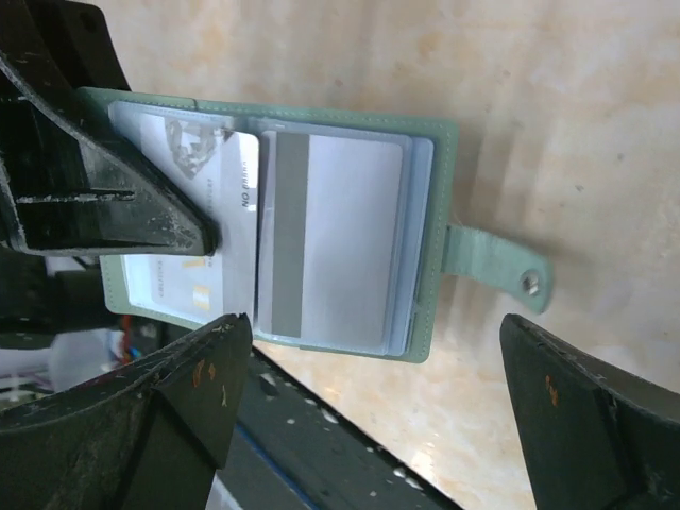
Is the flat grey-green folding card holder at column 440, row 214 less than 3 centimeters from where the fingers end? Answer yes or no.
No
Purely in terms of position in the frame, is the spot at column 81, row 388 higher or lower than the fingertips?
Lower
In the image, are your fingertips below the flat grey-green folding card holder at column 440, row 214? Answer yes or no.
Yes
